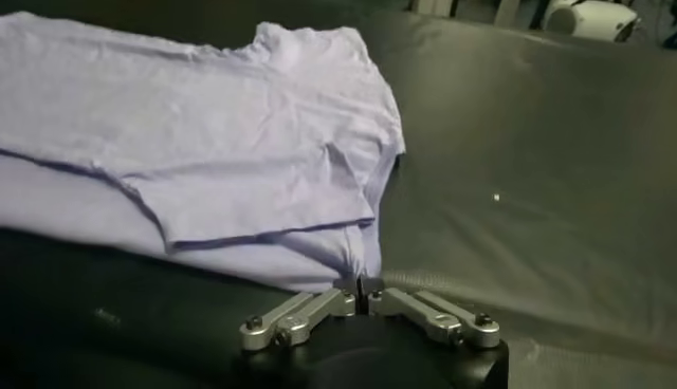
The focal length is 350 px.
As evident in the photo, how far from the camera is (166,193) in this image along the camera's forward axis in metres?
0.282

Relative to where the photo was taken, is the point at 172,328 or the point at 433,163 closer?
the point at 172,328

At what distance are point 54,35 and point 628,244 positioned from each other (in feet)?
2.251

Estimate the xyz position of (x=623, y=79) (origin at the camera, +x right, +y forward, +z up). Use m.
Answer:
(0.387, 0.470, 0.164)

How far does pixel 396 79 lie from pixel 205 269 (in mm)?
318

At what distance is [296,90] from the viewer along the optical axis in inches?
15.55

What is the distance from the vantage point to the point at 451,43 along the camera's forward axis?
1.675 feet

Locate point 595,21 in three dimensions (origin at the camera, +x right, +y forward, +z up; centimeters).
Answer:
(162.8, 220.1, 113.9)

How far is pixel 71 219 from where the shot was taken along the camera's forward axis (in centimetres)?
26.4

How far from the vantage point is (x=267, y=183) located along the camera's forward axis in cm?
28.9

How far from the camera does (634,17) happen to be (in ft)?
7.143

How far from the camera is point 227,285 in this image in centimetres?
24.6

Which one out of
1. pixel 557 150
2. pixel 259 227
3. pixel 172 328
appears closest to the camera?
pixel 172 328

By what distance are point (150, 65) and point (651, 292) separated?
1.786 ft

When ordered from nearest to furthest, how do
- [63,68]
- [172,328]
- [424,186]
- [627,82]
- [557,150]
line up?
[172,328] → [424,186] → [557,150] → [63,68] → [627,82]

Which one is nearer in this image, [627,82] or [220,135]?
[220,135]

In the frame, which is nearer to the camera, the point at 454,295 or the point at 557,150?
the point at 454,295

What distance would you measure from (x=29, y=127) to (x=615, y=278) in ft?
1.744

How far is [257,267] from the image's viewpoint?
258 mm

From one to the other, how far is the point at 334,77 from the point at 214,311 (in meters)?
0.300

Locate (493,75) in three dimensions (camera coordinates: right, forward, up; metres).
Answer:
(0.203, 0.457, 0.165)

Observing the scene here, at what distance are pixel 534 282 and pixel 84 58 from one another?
1.784ft

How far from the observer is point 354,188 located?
0.286 metres
